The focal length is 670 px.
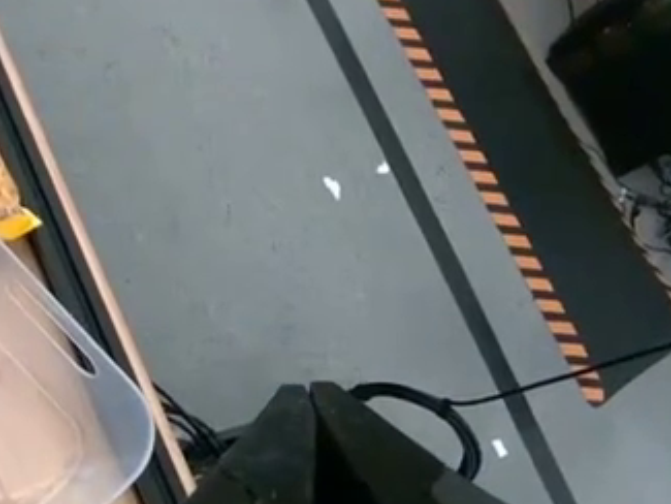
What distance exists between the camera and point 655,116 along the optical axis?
6.803 ft

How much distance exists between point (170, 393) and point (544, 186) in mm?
1270

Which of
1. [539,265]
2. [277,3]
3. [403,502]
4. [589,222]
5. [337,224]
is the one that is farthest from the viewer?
[589,222]

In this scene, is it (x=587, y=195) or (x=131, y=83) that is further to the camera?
(x=587, y=195)

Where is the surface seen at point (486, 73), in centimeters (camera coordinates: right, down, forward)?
(42.0, -50.9, 203.9)

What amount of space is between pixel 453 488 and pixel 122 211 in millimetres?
1277

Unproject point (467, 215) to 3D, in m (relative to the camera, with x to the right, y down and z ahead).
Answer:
(0.329, -0.089, 1.793)

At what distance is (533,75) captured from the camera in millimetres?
2158

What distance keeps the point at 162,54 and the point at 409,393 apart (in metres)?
0.895

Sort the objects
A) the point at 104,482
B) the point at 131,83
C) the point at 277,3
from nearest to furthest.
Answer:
the point at 104,482 → the point at 131,83 → the point at 277,3

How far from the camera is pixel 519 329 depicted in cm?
175.1

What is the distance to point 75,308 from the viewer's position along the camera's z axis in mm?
324

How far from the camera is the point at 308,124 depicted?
1615mm

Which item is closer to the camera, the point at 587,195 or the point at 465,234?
the point at 465,234

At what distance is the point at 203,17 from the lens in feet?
5.105

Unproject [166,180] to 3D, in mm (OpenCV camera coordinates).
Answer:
(-350, -146, 1350)

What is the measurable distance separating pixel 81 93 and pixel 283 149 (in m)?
0.464

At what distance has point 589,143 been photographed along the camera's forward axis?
2.181 metres

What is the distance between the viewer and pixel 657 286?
2.113m

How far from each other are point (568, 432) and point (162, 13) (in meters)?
1.397

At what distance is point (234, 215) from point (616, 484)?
117.9cm

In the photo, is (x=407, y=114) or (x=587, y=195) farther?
(x=587, y=195)

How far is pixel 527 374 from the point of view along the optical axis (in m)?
1.715
